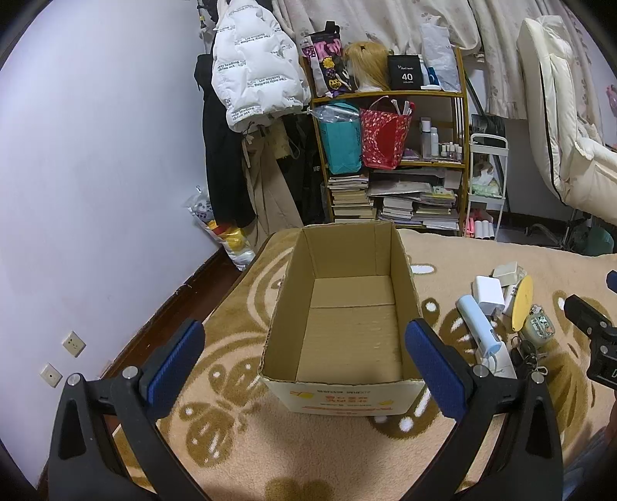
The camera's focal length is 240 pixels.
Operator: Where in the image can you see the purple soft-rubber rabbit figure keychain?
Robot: not in frame
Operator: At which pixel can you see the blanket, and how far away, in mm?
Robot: 239,436, 222 mm
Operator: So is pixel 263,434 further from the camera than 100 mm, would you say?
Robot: yes
